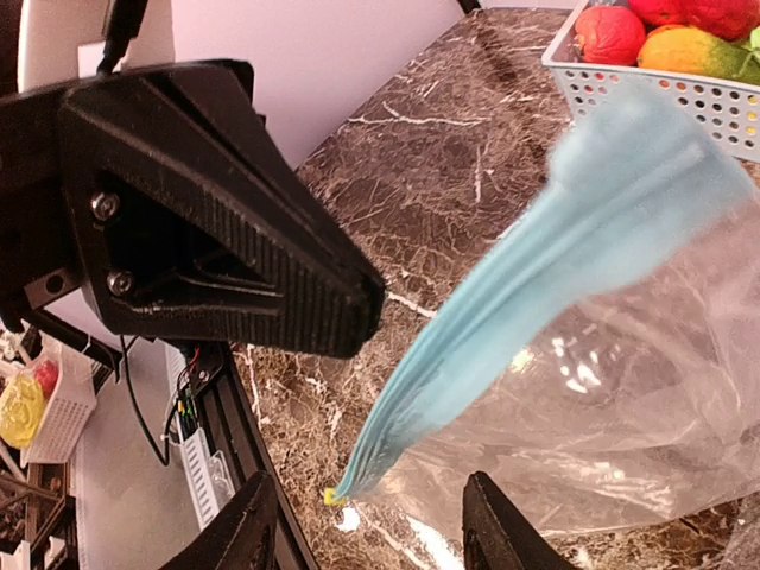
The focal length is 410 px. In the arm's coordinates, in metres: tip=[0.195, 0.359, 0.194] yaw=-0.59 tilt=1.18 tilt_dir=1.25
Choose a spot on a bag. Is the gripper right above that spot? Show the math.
Bag: at (619, 412)
Going straight down, the gripper lands at: (527, 516)
Offset right in the image ≈ 0.072 m
Offset up in the image ≈ 0.053 m
Image right, in the arm's axes = (cos(yaw), sin(yaw)) = (cos(-0.59), sin(-0.59)) = (0.831, -0.556)
Image up, in the arm's axes = (-sin(yaw), cos(yaw)) = (0.556, 0.831)
Move = offset right × image right + offset up × image up = 0.072 × (0.831, -0.556) + 0.053 × (0.556, 0.831) = (0.089, 0.004) m
New position = tip + move = (0.195, 0.359) + (0.089, 0.004) = (0.284, 0.363) m
Length of the move = √(0.089² + 0.004²) = 0.089 m
Lined up (within 0.02 m)? 0.089 ≥ 0.02, so no
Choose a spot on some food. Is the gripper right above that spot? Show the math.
Food: at (610, 32)
Going straight down, the gripper lands at: (527, 516)
Offset right in the image ≈ 0.193 m
Offset up in the image ≈ 0.316 m
Image right, in the arm's axes = (cos(yaw), sin(yaw)) = (cos(-0.59), sin(-0.59)) = (0.831, -0.556)
Image up, in the arm's axes = (-sin(yaw), cos(yaw)) = (0.556, 0.831)
Move = offset right × image right + offset up × image up = 0.193 × (0.831, -0.556) + 0.316 × (0.556, 0.831) = (0.336, 0.155) m
New position = tip + move = (0.195, 0.359) + (0.336, 0.155) = (0.531, 0.514) m
Length of the move = √(0.336² + 0.155²) = 0.370 m
Lined up (within 0.02 m)? 0.370 ≥ 0.02, so no
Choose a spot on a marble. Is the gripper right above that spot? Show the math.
Marble: at (436, 165)
Going straight down, the gripper lands at: (527, 516)
Offset right in the image ≈ -0.026 m
Offset up in the image ≈ 0.369 m
Image right, in the arm's axes = (cos(yaw), sin(yaw)) = (cos(-0.59), sin(-0.59)) = (0.831, -0.556)
Image up, in the arm's axes = (-sin(yaw), cos(yaw)) = (0.556, 0.831)
Move = offset right × image right + offset up × image up = -0.026 × (0.831, -0.556) + 0.369 × (0.556, 0.831) = (0.184, 0.321) m
New position = tip + move = (0.195, 0.359) + (0.184, 0.321) = (0.379, 0.680) m
Length of the move = √(0.184² + 0.321²) = 0.370 m
Lined up (within 0.02 m)? 0.370 ≥ 0.02, so no
